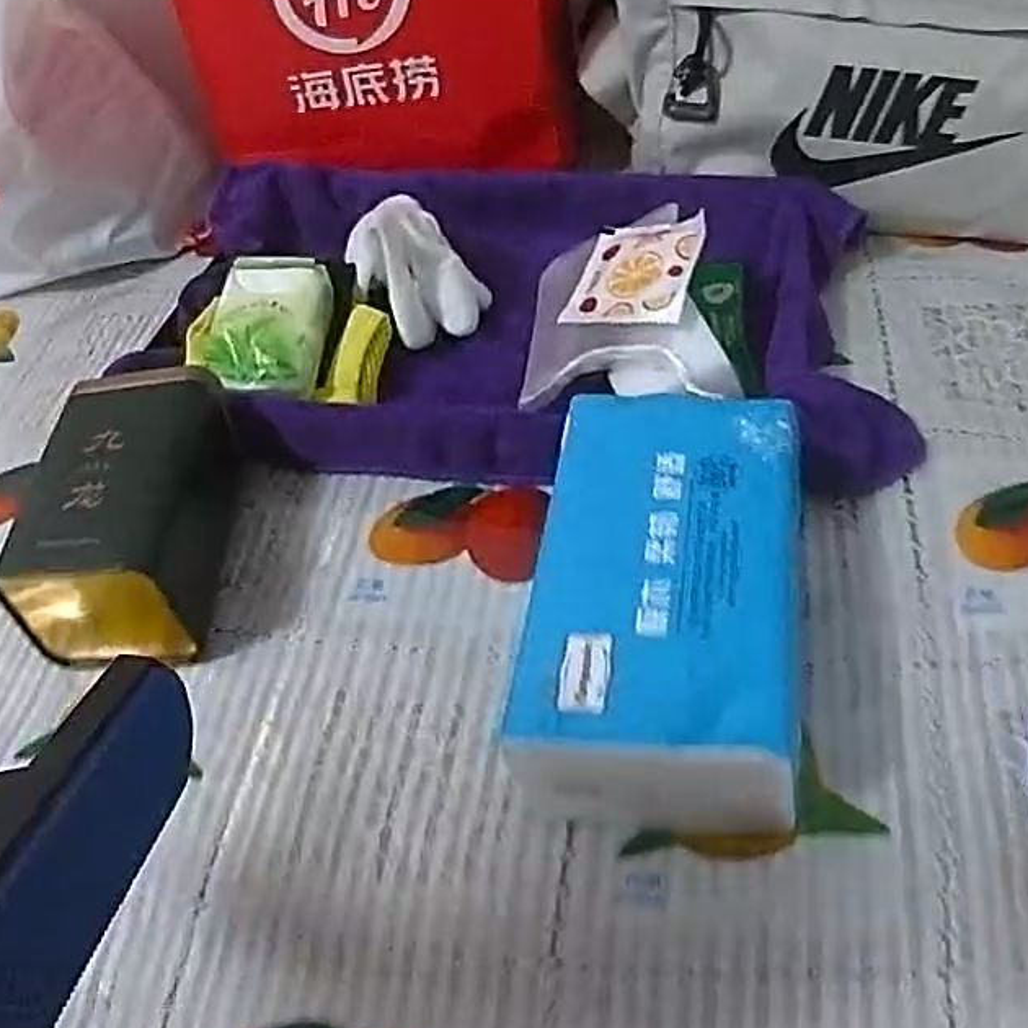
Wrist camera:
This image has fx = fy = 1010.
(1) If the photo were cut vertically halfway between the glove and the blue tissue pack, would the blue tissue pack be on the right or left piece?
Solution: right
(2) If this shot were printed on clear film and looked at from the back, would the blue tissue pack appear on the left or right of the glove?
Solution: left
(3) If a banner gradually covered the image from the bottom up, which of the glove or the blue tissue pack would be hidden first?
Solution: the blue tissue pack
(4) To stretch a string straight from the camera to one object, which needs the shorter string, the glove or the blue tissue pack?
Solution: the blue tissue pack
